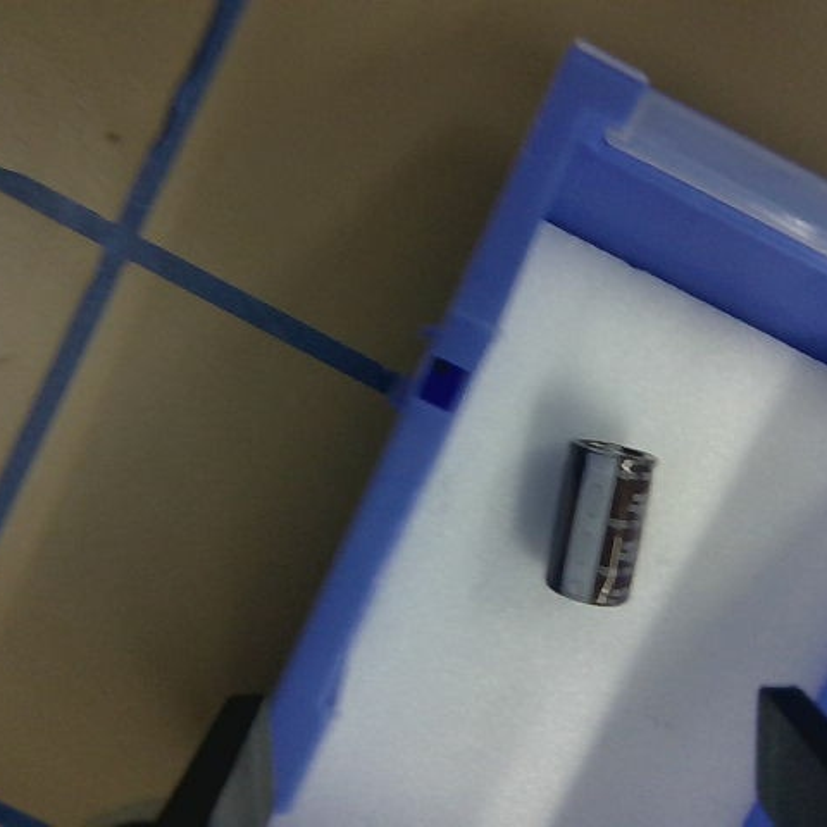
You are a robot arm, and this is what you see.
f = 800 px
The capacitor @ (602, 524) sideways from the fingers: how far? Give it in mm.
Close to 43 mm to the right.

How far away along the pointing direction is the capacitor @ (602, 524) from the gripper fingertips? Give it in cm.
Approximately 13.1 cm.

